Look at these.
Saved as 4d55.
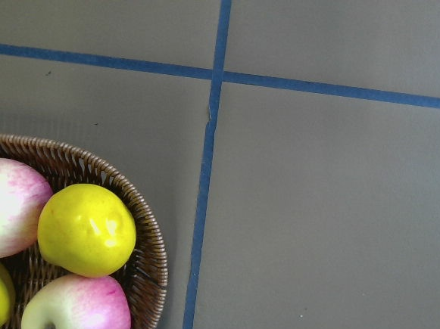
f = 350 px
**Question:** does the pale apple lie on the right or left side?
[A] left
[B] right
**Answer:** A

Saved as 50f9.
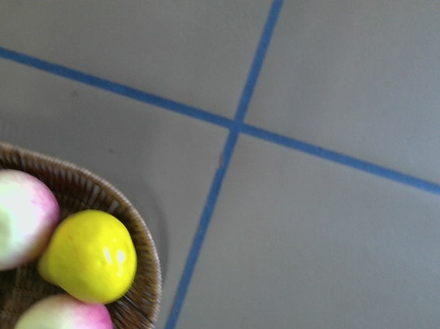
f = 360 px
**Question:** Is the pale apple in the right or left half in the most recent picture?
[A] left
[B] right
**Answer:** A

